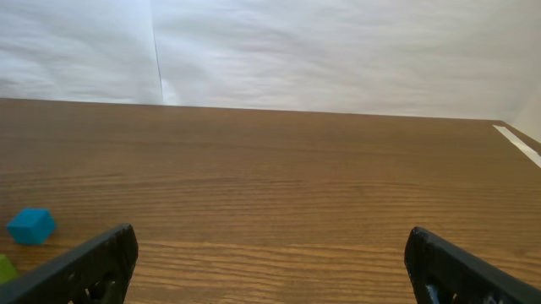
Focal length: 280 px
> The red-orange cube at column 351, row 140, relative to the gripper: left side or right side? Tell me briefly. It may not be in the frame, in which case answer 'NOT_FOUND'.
NOT_FOUND
> Point to the blue cube, then give the depth in inches. It may not be in the frame, in which case answer 'NOT_FOUND'.
column 31, row 225, 11.4 in
